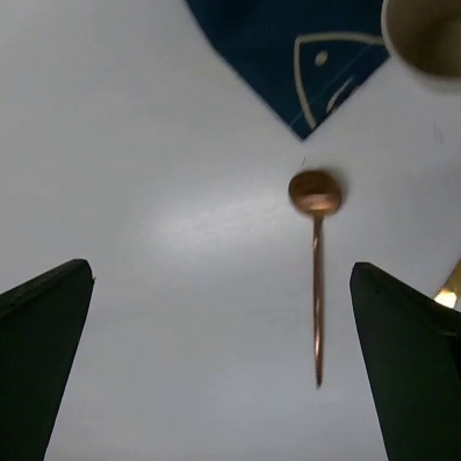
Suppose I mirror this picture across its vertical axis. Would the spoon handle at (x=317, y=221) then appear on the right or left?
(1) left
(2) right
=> (1)
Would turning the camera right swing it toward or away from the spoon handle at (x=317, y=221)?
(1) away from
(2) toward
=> (2)
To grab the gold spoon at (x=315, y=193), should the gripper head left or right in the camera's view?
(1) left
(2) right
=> (2)
